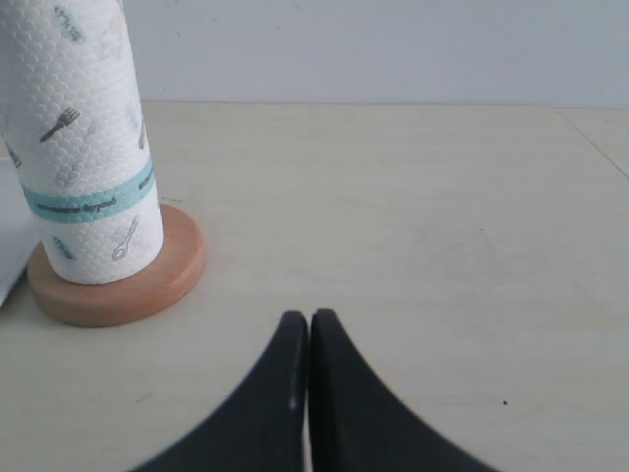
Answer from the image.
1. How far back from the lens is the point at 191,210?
In this image, the depth of the point at 191,210 is roughly 45.6 cm.
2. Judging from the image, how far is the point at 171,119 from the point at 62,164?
The distance from the point at 171,119 to the point at 62,164 is 36.3 cm.
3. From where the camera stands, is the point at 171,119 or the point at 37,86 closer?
Weighing the point at 171,119 against the point at 37,86 for camera distance, the nearer is the point at 37,86.
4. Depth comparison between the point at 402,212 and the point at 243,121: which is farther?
Between the point at 402,212 and the point at 243,121, the one lying at greater depth is the point at 243,121.
